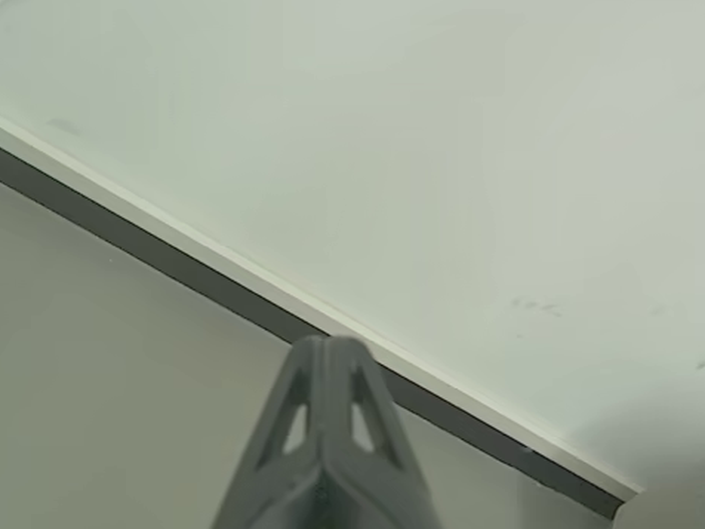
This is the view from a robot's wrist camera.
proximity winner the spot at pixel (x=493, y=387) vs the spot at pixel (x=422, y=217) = spot at pixel (x=422, y=217)
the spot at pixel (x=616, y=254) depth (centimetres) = 69.7
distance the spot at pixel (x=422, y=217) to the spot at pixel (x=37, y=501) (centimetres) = 42.0
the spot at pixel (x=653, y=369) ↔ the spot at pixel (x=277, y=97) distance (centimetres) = 47.9
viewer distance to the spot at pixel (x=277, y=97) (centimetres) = 64.8
